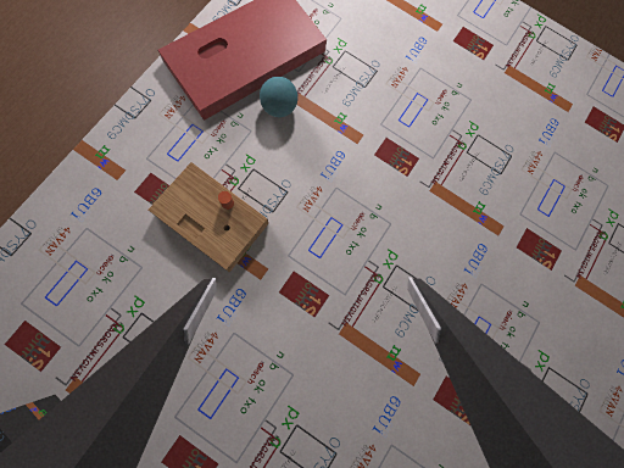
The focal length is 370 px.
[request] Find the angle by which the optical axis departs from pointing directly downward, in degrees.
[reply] ~13°.
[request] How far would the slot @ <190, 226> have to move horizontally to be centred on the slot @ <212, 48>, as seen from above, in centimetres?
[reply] ~21 centimetres.
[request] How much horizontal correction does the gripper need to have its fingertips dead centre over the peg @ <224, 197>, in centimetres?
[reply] ~12 centimetres.
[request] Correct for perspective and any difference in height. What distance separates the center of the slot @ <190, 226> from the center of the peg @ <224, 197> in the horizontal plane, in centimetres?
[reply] ~4 centimetres.
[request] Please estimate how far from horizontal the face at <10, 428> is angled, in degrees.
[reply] ~89°.
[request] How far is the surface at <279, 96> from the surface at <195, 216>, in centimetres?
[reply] ~15 centimetres.
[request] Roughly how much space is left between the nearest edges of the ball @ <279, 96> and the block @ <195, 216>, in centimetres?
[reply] ~10 centimetres.
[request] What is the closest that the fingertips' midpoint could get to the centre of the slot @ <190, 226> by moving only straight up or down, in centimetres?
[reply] ~13 centimetres.
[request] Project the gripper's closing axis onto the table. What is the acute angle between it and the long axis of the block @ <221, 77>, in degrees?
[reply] ~35°.
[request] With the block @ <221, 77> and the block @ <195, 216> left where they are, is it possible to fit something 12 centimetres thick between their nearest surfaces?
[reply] No.
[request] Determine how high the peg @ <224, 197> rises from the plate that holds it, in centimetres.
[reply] ~2 centimetres.
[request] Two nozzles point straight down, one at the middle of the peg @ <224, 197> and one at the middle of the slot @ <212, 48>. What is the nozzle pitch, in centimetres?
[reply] ~19 centimetres.
